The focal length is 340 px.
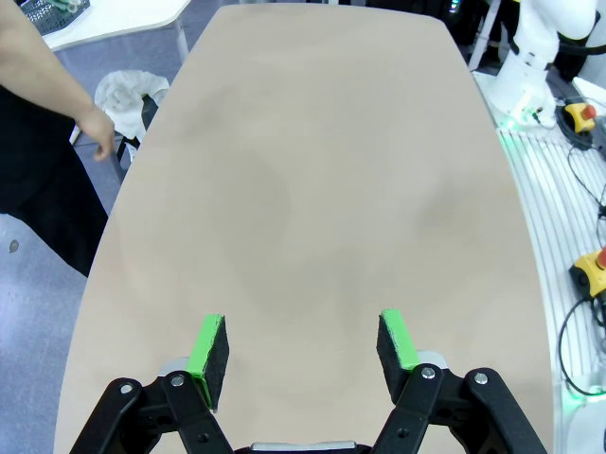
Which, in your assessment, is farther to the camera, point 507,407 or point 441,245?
point 441,245

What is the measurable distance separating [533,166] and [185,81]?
2.568 ft

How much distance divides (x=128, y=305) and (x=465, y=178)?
0.492 metres

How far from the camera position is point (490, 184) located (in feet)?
1.521

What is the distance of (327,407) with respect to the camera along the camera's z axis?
1.049 feet

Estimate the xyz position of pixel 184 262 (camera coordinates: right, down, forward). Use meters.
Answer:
(-0.142, 0.035, 0.401)

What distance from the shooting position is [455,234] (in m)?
0.421

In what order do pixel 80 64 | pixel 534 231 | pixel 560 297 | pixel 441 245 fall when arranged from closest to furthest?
pixel 441 245
pixel 560 297
pixel 534 231
pixel 80 64

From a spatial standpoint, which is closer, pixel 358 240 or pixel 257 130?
pixel 358 240

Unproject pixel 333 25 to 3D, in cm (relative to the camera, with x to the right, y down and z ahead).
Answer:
(7.5, -48.3, 69.5)

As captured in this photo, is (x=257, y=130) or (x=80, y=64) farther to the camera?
(x=80, y=64)

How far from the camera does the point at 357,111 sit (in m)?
0.534

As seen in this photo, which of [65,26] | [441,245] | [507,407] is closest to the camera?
[507,407]

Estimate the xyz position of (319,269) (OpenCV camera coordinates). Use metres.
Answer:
(0.021, 0.041, 0.397)

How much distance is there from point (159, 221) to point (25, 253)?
1.581m

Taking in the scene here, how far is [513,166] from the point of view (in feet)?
2.192

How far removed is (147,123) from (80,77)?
163.9 cm

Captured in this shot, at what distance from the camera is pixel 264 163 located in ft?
1.564

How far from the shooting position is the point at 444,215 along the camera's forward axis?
1.429ft

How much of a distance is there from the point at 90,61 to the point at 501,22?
3.135m

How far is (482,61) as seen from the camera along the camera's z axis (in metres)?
2.000

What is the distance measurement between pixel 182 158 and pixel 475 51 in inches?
75.99

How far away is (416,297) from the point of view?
0.378 meters
